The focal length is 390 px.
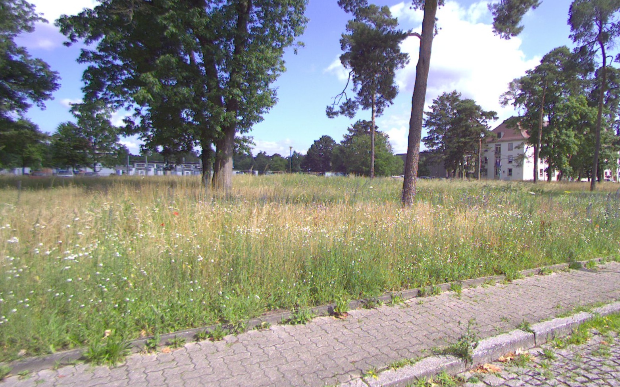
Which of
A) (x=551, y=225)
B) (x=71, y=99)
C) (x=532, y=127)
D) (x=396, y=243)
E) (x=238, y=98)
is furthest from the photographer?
(x=532, y=127)

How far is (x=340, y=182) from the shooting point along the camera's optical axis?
2910 centimetres

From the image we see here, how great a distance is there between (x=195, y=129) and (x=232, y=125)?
11.0 feet

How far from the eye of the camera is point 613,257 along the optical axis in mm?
6782

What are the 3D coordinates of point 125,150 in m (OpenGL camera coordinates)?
(-34.25, 7.71, -75.57)

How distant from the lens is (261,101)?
82.0 feet

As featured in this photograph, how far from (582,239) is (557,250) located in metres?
1.08

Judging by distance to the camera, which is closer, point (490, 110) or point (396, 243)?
point (396, 243)

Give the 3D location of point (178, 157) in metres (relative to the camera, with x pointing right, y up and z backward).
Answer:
(-10.68, 2.86, -32.79)

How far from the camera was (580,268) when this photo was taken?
5.89 meters

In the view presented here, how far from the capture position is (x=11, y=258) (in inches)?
190

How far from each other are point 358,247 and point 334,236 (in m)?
0.45

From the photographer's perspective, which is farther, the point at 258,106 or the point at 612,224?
the point at 258,106

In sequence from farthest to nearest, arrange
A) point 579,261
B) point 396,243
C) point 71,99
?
point 71,99, point 579,261, point 396,243

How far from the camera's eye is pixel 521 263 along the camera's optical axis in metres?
5.87

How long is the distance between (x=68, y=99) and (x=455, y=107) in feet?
182

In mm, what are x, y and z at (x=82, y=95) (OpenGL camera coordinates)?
(-13298, 5562, -23990)

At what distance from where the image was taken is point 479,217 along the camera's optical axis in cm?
634

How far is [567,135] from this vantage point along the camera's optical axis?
56787mm

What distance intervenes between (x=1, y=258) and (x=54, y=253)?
2.00 ft

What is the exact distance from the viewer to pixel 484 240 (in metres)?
5.90

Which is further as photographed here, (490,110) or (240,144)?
(490,110)

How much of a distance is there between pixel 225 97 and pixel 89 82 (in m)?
7.57
